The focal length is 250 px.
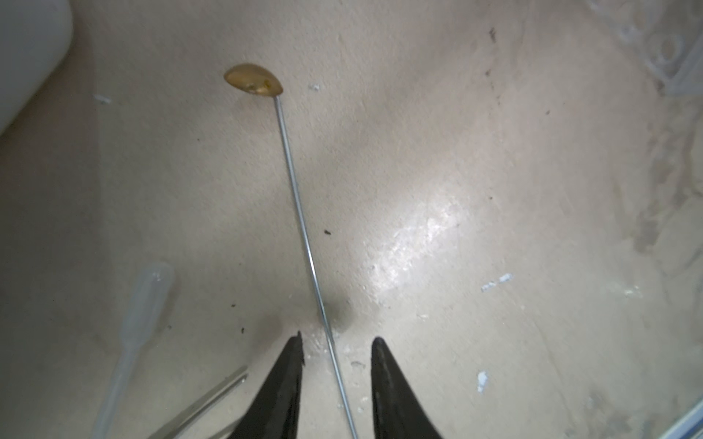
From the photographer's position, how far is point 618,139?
0.113 metres

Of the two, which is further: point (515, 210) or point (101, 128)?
point (515, 210)

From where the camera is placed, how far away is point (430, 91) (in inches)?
4.01

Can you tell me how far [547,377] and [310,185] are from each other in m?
0.154

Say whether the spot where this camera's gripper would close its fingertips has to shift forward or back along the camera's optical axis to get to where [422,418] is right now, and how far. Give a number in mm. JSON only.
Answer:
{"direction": "back", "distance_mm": 32}

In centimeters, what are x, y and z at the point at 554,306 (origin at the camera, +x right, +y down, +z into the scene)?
(10.9, 4.4, 12.3)

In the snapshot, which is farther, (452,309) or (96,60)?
(452,309)

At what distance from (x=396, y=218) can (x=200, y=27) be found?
0.102 metres

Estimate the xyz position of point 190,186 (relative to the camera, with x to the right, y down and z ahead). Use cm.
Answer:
(-5.8, -1.0, 9.9)

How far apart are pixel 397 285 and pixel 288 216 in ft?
0.189

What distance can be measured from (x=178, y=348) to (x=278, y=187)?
0.080m

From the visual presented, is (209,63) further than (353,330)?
No

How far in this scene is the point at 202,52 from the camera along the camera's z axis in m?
0.092

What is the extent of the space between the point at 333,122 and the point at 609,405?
20.4cm

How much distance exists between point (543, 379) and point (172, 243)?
7.50 inches

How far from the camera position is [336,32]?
95 mm

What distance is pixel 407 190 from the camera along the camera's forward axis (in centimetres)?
10.7

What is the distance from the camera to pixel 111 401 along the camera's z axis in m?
0.109

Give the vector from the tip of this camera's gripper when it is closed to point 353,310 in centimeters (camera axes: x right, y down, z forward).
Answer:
(0.8, -0.9, 1.9)

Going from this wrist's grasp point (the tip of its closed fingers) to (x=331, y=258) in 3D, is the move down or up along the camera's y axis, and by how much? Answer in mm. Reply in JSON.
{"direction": "up", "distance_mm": 32}

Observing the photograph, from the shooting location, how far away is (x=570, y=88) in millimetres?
107

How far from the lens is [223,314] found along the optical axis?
107mm

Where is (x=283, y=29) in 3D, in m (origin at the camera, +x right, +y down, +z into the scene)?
(-0.020, -0.065, 0.094)

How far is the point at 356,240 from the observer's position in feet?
0.355

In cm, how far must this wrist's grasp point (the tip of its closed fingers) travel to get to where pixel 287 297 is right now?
3.0
